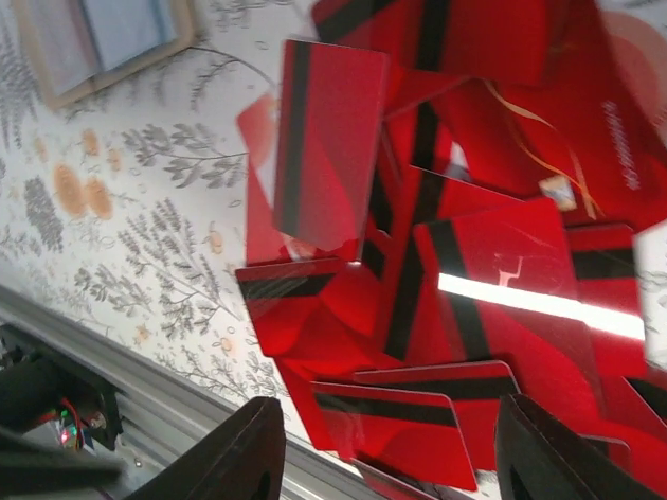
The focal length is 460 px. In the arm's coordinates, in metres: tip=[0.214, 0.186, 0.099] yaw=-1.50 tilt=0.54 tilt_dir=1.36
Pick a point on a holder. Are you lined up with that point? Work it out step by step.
Holder: at (106, 36)
Going straight down, the gripper lands at: (518, 288)
Gap right in the image ≈ -0.226 m
Gap up in the image ≈ 0.106 m
Image right, in the arm's axes = (cos(yaw), sin(yaw)) = (cos(-1.50), sin(-1.50)) = (0.071, -0.997)
Image up, in the arm's axes = (-sin(yaw), cos(yaw)) = (0.997, 0.071)
Move = gap right · image right + gap up · image up = -0.226 · (0.071, -0.997) + 0.106 · (0.997, 0.071) = (0.090, 0.233) m
Goal = tip + move = (0.214, 0.186) + (0.090, 0.233) = (0.304, 0.419) m
Length of the move = √(0.090² + 0.233²) = 0.250 m
Lined up (within 0.02 m)? 0.250 ≥ 0.02, so no
